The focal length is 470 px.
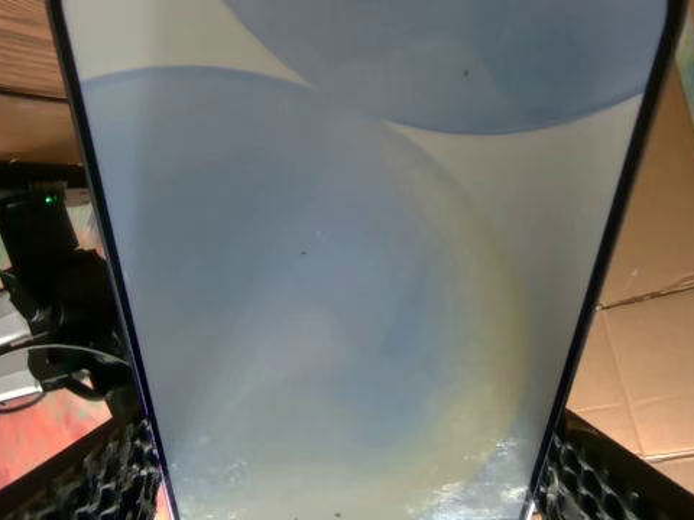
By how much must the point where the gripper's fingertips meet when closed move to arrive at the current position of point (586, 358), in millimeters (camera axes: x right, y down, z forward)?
(453, 154, 781)

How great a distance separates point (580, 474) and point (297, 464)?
0.05 meters

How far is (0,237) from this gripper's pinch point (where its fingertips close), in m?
0.52

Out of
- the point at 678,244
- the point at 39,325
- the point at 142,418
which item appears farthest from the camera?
the point at 678,244

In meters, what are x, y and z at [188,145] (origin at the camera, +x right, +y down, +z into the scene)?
(-0.022, -0.016, 0.065)

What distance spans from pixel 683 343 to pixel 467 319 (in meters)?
0.96

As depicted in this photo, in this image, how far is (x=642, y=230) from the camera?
0.82 metres

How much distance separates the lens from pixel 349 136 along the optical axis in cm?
6.2

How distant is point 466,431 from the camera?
82 millimetres

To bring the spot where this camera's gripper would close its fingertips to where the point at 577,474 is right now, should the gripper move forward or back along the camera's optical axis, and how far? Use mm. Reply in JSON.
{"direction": "back", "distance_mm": 17}

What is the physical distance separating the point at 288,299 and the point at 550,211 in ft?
0.13

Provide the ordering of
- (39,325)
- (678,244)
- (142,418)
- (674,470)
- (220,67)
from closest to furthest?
(220,67) → (142,418) → (39,325) → (678,244) → (674,470)

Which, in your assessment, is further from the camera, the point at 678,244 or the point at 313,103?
the point at 678,244

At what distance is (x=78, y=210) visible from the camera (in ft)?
1.70

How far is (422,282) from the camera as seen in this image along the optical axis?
7.0 centimetres

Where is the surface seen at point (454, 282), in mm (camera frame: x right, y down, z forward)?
(16, 3, 70)

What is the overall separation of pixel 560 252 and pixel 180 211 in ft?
0.18

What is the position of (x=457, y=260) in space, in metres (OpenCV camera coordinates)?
(0.016, 0.000, 0.068)

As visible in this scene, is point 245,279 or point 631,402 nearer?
point 245,279

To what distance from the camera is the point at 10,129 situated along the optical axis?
0.38m

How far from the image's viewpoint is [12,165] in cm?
44.7

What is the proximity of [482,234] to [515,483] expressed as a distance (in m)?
0.05

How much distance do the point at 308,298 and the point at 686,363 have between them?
990mm

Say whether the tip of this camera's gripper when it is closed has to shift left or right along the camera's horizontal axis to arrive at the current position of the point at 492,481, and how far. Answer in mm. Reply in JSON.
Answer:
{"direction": "right", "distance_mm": 26}

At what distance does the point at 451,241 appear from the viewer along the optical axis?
6.7 centimetres

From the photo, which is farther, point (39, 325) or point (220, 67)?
point (39, 325)

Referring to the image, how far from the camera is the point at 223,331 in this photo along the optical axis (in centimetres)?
7.7
